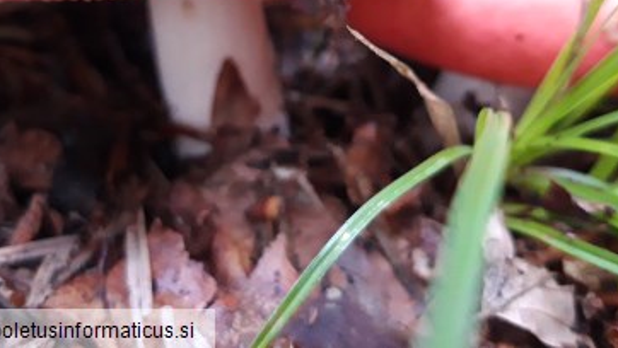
Prompt: What's the z-distance of the green grass blade at pixel (350, 236) from the camera?
Response: 128 millimeters

Prompt: Give me the range from the camera to the brown dried leaf at pixel (526, 294).
Response: 142 millimeters

Prompt: How far does the camera sit from the mushroom stem at pixel (207, 52)?
Response: 178 millimeters

